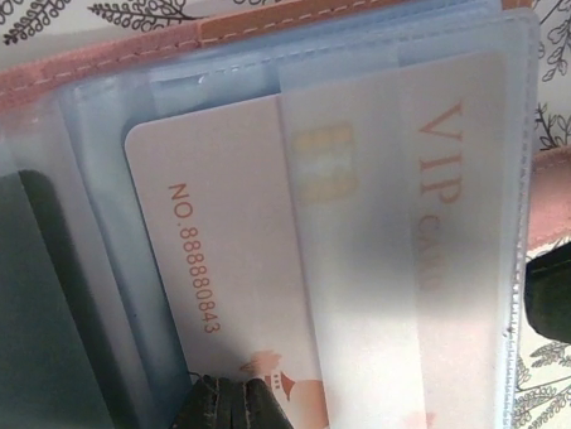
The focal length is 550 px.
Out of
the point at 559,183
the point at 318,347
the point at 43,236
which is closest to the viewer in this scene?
the point at 43,236

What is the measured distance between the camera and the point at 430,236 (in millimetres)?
89

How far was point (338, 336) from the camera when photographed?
9.2 centimetres

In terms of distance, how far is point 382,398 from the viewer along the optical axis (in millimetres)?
100

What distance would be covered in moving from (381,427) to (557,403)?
8.1 cm

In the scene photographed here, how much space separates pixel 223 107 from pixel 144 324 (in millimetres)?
34

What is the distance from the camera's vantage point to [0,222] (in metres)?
0.06

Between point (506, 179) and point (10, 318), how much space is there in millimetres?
74

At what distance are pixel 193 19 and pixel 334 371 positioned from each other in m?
0.06

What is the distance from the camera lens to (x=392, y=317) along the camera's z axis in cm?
9.3

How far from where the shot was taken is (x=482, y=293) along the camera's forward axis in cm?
9.6

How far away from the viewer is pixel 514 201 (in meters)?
0.09

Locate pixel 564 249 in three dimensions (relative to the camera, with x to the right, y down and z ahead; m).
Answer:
(0.046, 0.006, 0.096)

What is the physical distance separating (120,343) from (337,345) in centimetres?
3.6

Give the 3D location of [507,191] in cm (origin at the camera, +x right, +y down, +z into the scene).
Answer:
(3.4, -0.4, 8.8)

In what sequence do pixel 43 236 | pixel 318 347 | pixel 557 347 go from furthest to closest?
pixel 557 347, pixel 318 347, pixel 43 236

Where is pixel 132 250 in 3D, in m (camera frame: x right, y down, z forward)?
(-0.021, 0.005, 0.074)

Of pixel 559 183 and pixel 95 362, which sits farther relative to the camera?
pixel 559 183

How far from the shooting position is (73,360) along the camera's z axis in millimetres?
71

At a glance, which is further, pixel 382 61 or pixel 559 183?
pixel 559 183

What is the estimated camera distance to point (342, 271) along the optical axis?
8.7 centimetres
